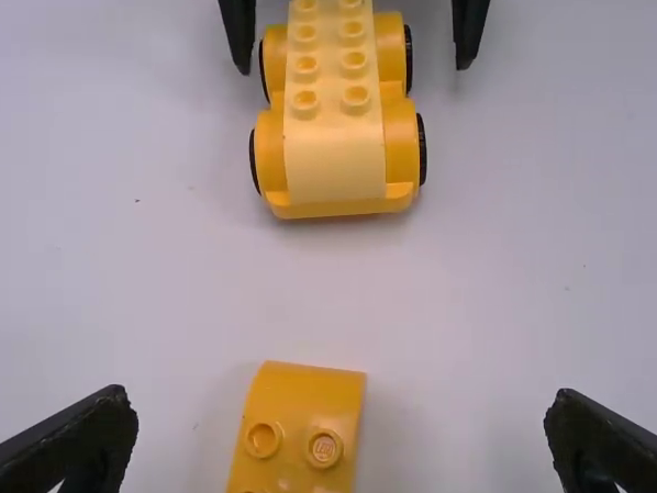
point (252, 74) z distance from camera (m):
0.205
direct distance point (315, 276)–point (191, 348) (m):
0.050
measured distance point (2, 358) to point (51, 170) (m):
0.083
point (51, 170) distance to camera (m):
0.191
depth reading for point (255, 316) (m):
0.150
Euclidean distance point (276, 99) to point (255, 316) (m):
0.078
